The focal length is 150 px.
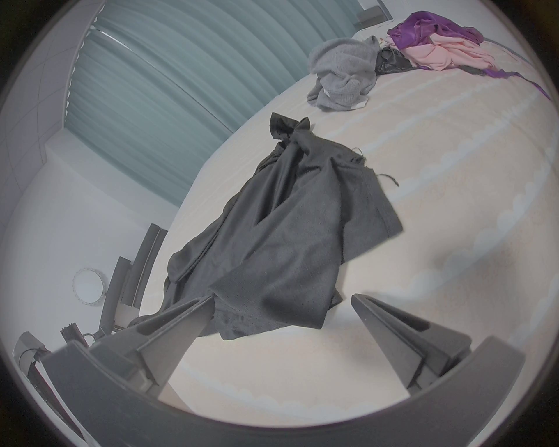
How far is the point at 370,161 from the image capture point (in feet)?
0.47

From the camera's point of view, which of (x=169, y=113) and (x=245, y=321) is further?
(x=169, y=113)

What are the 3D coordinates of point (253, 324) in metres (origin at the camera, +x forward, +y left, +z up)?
(0.133, 0.026, -0.101)

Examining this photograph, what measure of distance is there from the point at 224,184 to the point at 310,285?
16.15 inches

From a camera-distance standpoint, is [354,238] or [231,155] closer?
[354,238]

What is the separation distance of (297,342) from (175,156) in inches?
82.92

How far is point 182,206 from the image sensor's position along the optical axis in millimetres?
864

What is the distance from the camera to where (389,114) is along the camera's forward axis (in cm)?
15.3

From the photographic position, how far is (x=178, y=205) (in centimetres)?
222.9

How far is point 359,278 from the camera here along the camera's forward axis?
0.10 m

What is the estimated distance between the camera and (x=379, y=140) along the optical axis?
14.7cm

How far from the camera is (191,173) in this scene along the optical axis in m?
1.74

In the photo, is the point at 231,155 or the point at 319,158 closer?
the point at 319,158

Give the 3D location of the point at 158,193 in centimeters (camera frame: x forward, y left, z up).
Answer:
(197.7, 191.5, 47.4)

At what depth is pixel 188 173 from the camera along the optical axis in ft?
5.71

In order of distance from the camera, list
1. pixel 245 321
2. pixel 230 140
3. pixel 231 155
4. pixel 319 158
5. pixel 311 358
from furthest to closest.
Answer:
pixel 230 140
pixel 231 155
pixel 319 158
pixel 245 321
pixel 311 358

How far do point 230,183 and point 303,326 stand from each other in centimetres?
38.0

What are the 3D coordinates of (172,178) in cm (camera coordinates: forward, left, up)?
(177.8, 148.5, 62.4)

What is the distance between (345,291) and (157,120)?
6.721 ft

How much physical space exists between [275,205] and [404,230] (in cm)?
14.4

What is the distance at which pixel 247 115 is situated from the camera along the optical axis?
1243 millimetres

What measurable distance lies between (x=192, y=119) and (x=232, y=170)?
1.37 meters

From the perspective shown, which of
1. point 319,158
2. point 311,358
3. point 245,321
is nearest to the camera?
point 311,358
